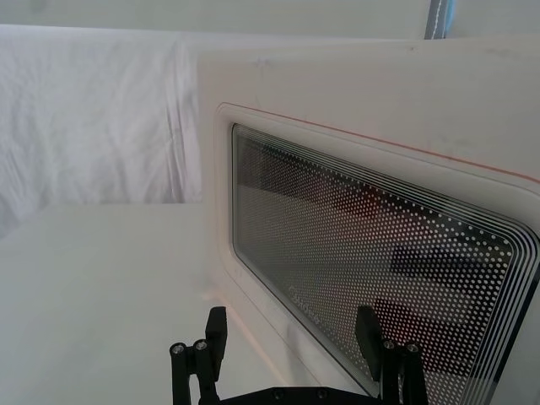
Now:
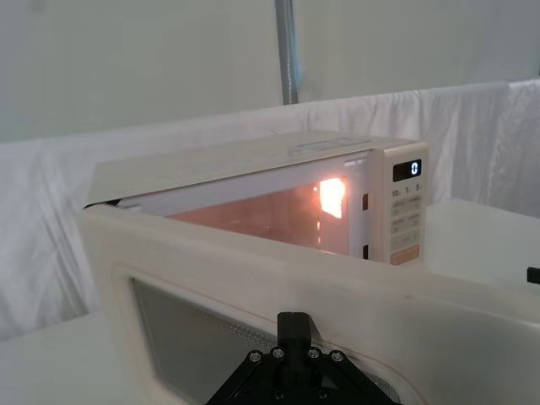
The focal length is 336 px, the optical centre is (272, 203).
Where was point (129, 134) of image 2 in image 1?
[256, 41]
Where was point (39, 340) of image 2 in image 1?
[142, 210]
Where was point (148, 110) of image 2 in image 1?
[277, 34]
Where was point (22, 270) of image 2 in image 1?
[141, 150]
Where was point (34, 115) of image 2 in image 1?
[178, 21]
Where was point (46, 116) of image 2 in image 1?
[187, 25]
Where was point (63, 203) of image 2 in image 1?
[185, 96]
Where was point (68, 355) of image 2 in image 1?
[161, 226]
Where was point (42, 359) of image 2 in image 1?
[141, 223]
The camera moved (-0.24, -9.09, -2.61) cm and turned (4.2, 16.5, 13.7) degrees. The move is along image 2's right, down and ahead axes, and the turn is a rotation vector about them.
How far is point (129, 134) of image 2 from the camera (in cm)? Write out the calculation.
Same point in image 1: (256, 41)
Lens distortion: small
With the camera's turn undone = (256, 41) rotated by (-4.2, -16.5, -13.7) degrees = (120, 80)
Shift in y = 80 - 134 = -54 px
Pixels from centre = 80 - 203 = -123 px
Depth = (focal length * move down - pixels from centre * move ahead) / shift = (336 * (-9.09) - (-123) * (-2.61)) / (-54) = (-3054.24 - 321.03) / (-54) = -3375.27 / (-54) = 62.5 cm
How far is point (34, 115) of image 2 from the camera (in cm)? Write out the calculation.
Same point in image 1: (178, 21)
Lens distortion: small
With the camera's turn undone = (178, 21) rotated by (-4.2, -16.5, -13.7) degrees = (23, 69)
Shift in y = 69 - 115 = -46 px
Pixels from centre = 69 - 203 = -134 px
Depth = (focal length * move down - pixels from centre * move ahead) / shift = (336 * (-9.09) - (-134) * (-2.61)) / (-46) = (-3054.24 - 349.74) / (-46) = -3403.98 / (-46) = 74.0 cm
